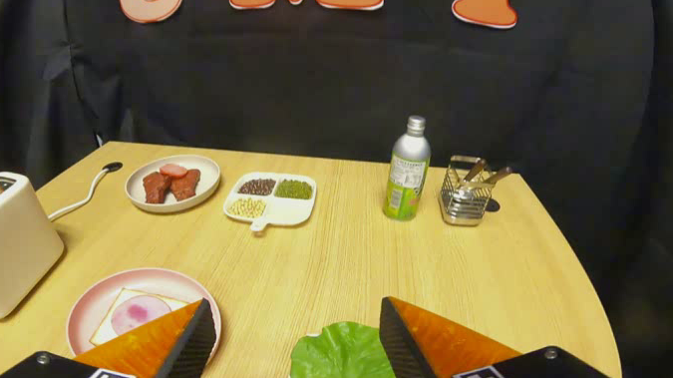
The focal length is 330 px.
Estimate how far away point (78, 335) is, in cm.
27.0
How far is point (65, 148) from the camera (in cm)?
98.5
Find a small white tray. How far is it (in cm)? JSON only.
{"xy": [288, 211], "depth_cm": 55.2}
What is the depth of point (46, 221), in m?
0.388
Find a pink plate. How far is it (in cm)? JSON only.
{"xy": [160, 281], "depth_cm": 38.5}
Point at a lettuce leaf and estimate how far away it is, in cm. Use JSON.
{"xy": [342, 371], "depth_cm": 19.0}
